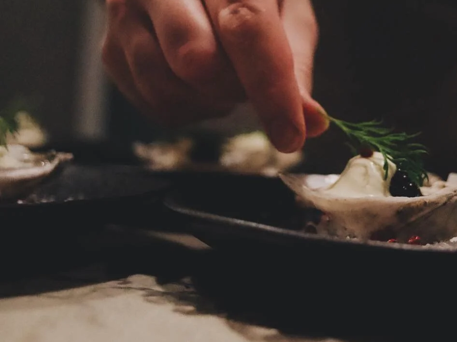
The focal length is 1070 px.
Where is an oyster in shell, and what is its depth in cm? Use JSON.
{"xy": [385, 210], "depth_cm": 44.1}
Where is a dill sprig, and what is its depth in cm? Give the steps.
Pixel: (387, 146)
Edge pixels: (329, 116), (427, 173)
Apparent size = √((427 − 329)² + (173 − 116)²) = 113 px
Physical size ≈ 5.2 cm
Depth = focal length × physical size ÷ apparent size = 1070 × 5.2 ÷ 113 = 49.2 cm
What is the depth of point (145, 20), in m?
0.538
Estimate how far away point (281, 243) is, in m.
0.393
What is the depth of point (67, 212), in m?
0.440
